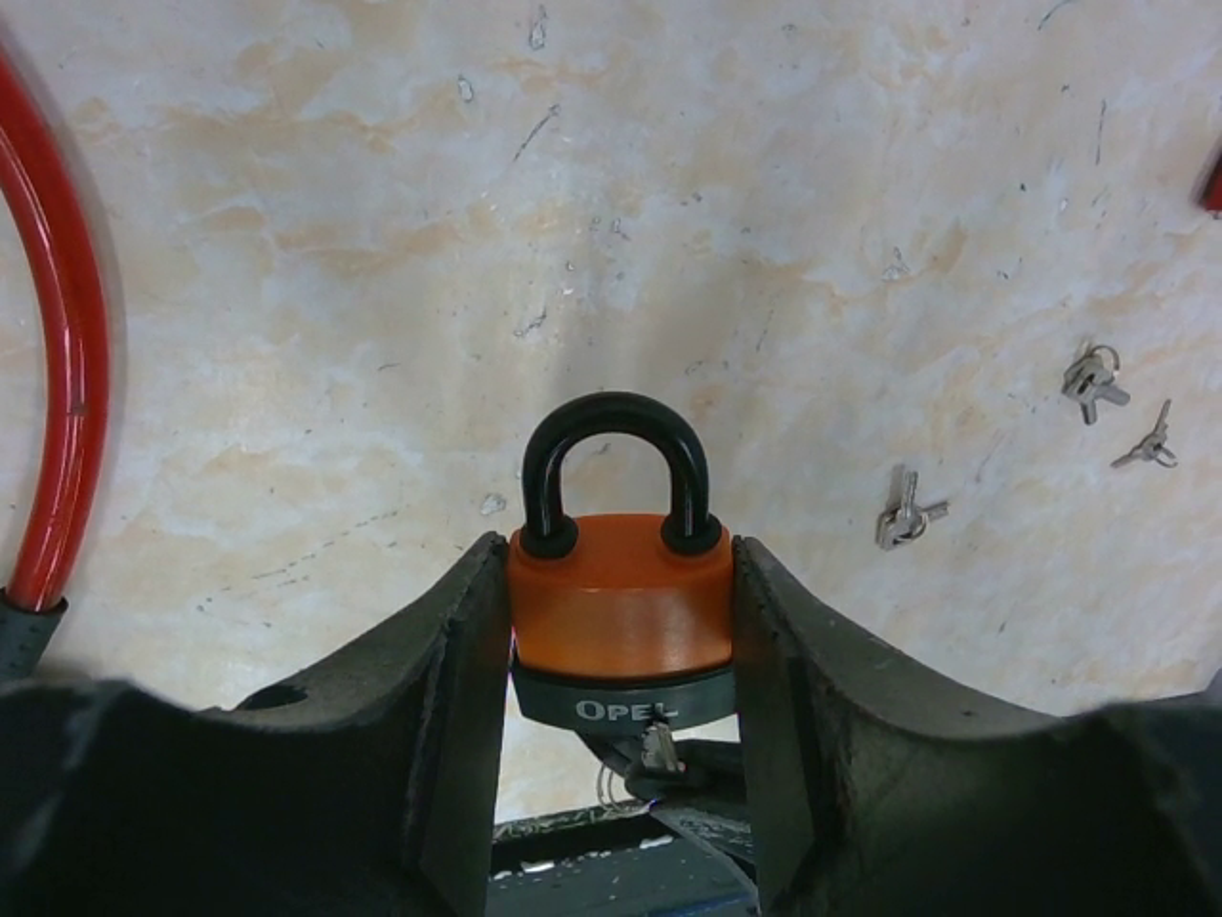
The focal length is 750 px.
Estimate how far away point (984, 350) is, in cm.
31.8
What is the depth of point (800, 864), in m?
0.09
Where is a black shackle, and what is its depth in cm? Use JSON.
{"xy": [604, 411], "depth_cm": 12.2}
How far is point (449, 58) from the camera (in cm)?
19.4
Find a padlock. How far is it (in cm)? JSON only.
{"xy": [621, 597], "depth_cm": 12.8}
